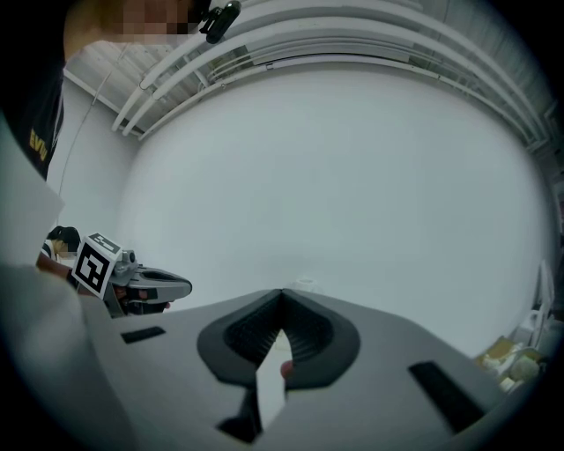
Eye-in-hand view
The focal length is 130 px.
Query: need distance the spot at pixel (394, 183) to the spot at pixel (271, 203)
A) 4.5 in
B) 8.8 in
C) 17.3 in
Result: C)
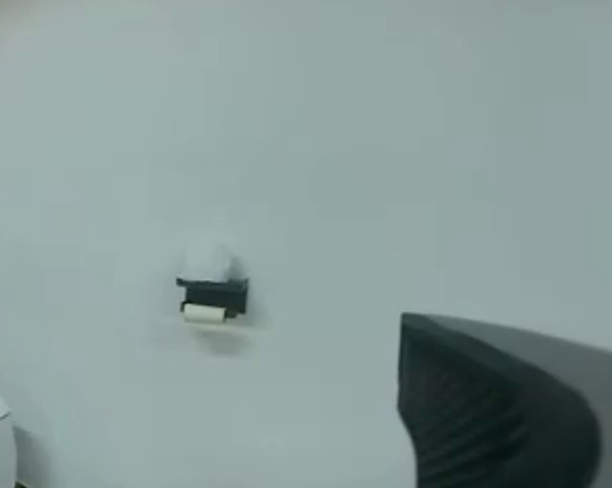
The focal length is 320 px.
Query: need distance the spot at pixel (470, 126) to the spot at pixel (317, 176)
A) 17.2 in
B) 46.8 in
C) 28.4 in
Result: A)
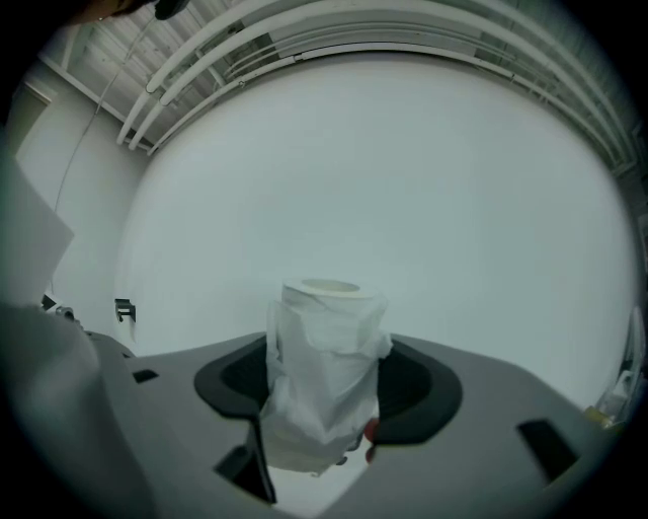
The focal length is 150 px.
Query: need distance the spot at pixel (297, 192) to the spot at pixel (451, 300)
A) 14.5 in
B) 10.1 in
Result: A)
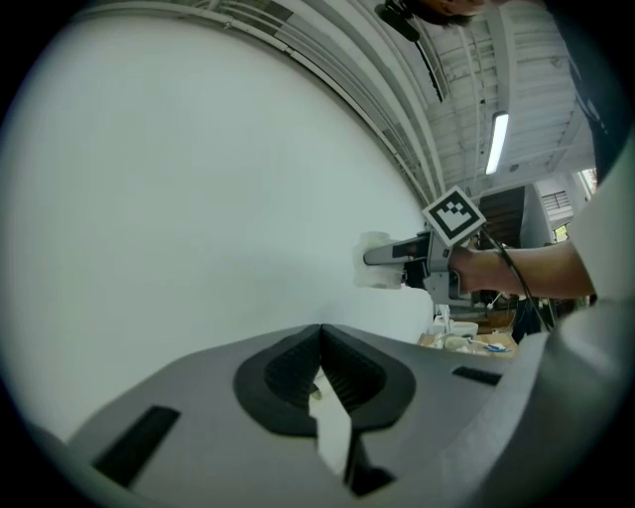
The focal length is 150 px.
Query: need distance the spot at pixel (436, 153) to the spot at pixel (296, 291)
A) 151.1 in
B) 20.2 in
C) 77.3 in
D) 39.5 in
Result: C)
